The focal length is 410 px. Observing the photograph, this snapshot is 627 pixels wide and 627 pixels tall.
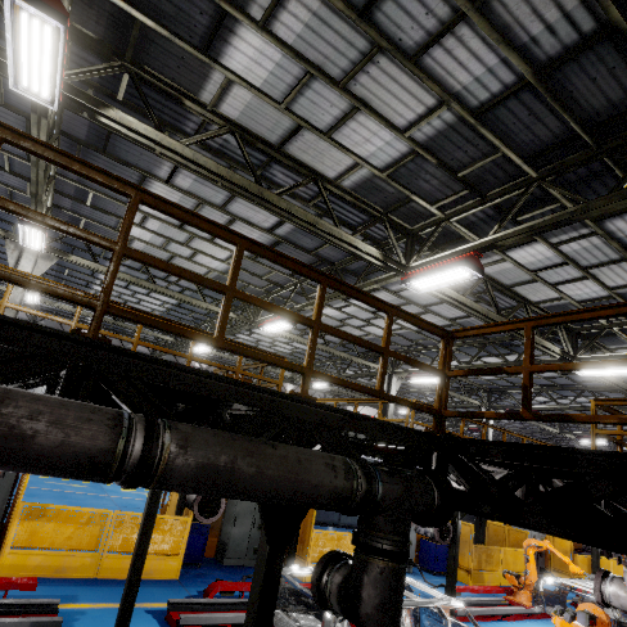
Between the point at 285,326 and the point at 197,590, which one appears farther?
the point at 285,326

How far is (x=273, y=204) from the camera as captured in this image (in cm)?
786

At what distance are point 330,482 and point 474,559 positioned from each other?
54.8 ft

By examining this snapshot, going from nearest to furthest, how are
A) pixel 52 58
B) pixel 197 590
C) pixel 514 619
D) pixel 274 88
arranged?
pixel 52 58 < pixel 274 88 < pixel 197 590 < pixel 514 619

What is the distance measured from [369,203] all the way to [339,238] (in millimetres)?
1322

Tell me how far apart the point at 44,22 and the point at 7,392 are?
4.54 meters

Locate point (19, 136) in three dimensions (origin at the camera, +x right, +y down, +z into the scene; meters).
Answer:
(-2.16, -1.29, 2.94)

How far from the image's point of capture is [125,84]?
23.3 ft

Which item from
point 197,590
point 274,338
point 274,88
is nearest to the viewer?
point 274,88

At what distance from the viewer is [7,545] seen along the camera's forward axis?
784cm

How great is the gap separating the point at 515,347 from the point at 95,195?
15.6 metres

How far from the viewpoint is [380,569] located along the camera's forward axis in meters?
3.59

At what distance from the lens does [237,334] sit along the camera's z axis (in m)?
22.2

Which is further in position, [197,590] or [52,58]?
[197,590]

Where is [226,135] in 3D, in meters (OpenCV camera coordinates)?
(-1.70, -3.37, 8.03)

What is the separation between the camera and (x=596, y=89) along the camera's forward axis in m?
6.25

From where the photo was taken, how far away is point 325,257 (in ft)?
39.7

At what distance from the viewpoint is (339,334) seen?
4400 mm

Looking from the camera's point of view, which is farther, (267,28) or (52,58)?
(267,28)

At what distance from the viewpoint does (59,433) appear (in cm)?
229

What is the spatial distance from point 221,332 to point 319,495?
162 centimetres

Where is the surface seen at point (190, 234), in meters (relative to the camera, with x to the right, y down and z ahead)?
(-3.61, -2.26, 11.89)

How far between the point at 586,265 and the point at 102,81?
1101 centimetres
